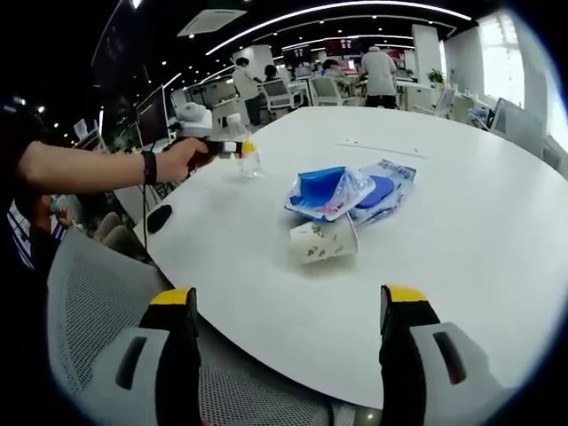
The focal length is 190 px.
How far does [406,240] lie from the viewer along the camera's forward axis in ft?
0.82

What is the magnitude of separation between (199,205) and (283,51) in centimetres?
378.4

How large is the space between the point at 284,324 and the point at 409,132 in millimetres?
711

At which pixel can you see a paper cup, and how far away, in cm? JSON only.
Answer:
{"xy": [323, 239], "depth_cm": 22.7}

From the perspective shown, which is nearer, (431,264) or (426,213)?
(431,264)

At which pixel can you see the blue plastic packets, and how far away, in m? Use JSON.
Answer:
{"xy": [351, 191], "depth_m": 0.223}

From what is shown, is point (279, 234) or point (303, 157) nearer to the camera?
point (279, 234)

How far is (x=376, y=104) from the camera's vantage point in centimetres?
206.4

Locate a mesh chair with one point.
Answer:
(98, 294)

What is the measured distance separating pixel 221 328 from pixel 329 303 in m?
0.15

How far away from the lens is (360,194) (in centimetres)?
22.9

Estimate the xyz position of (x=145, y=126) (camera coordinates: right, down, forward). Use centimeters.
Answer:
(-64.8, -38.2, 62.0)

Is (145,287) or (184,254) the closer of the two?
(145,287)

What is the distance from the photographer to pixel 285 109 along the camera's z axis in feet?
9.23

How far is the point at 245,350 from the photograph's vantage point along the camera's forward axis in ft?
0.59

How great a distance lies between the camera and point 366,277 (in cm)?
22.4

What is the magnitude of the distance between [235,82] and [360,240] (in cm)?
366.1

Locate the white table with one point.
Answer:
(461,204)

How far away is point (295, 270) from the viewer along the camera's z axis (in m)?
0.26

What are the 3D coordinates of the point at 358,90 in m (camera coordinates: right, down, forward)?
(1.016, -1.680, 2.138)

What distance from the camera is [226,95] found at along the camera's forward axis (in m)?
4.39
